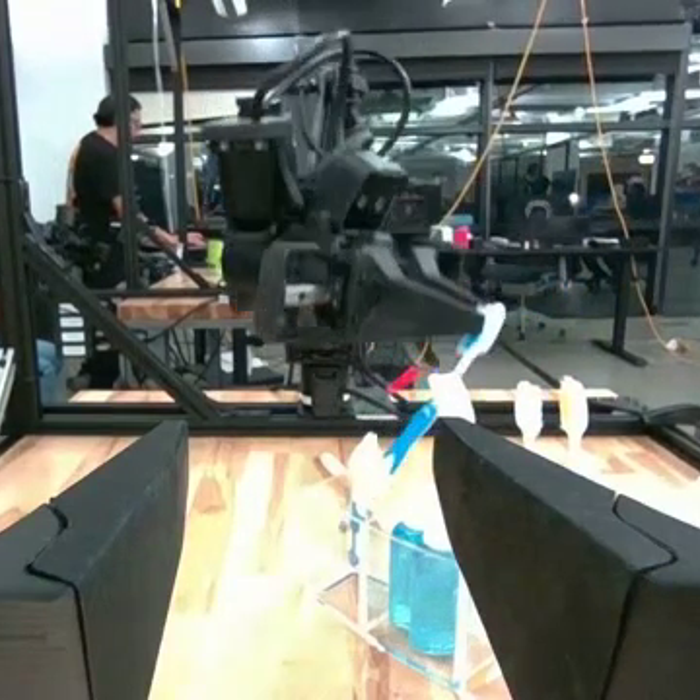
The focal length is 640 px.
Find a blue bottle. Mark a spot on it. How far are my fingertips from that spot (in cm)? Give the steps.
Where the fingertips would meet: pixel (325, 455), depth ≈ 10.9 cm
Blue bottle: pixel (409, 537), depth ≈ 38.7 cm
Forward = object depth - fingertip depth = 38.7 - 10.9 = 27.8 cm
Right of the fingertips ≈ 7.8 cm
Down from the fingertips ≈ 9.8 cm
Distance = √(forward² + right² + down²) = √(27.8² + 7.8² + 9.8²) = 30.5 cm
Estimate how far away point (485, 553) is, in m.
0.095
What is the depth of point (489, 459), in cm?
9.2
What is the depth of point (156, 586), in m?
0.085
